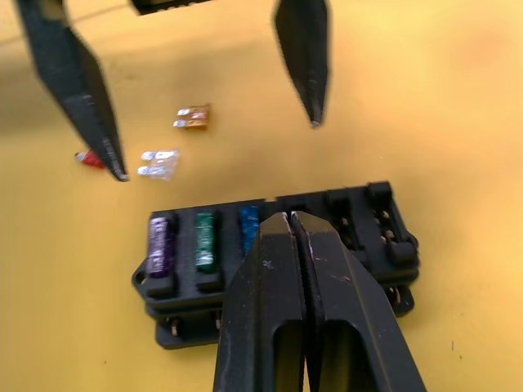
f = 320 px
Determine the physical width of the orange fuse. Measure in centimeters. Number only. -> 1.8
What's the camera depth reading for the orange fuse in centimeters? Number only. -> 17.3
